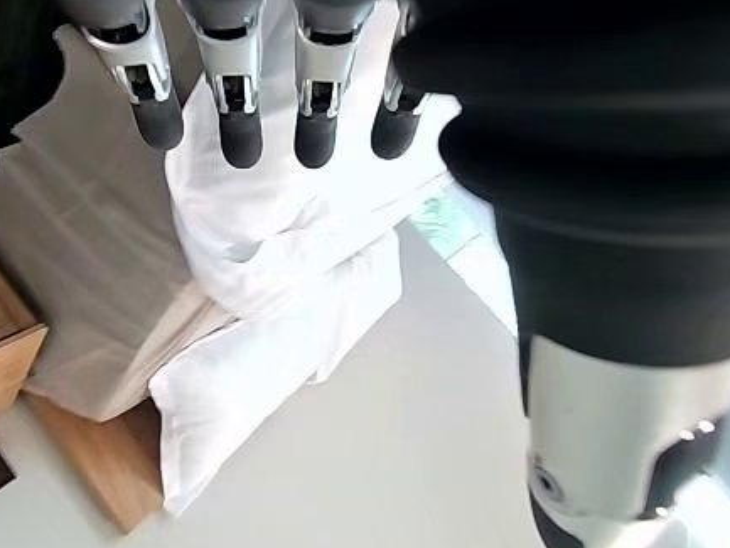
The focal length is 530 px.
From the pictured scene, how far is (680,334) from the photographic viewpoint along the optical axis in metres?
0.090

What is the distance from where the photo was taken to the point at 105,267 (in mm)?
729

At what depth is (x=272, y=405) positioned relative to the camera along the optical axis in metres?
1.149

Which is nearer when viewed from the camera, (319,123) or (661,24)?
(661,24)

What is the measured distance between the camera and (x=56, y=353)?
858mm

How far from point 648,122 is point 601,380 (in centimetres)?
5.4

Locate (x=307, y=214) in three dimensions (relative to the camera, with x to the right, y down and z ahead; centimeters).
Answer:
(-7.2, -7.3, 64.5)

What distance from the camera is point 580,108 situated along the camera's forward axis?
68mm

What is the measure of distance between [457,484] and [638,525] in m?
1.481

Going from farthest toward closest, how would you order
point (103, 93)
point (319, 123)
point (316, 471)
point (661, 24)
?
point (316, 471), point (103, 93), point (319, 123), point (661, 24)

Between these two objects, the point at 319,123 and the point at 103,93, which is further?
the point at 103,93

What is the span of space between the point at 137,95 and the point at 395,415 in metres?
1.436

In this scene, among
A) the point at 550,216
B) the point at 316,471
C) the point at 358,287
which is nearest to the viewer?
the point at 550,216

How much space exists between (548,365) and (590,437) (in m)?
0.020

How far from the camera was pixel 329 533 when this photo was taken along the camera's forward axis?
1.183 metres

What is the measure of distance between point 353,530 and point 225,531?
0.319 metres

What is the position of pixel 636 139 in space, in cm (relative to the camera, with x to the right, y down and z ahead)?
(3.4, -1.7, 7.0)

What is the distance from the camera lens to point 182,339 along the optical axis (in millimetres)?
814

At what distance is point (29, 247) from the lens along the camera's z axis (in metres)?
0.780

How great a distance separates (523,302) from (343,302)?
127.4 centimetres

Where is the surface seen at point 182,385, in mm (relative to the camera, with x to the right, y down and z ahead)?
(-339, 208, 953)

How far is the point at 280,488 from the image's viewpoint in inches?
45.98

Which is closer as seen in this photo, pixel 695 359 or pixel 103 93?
pixel 695 359
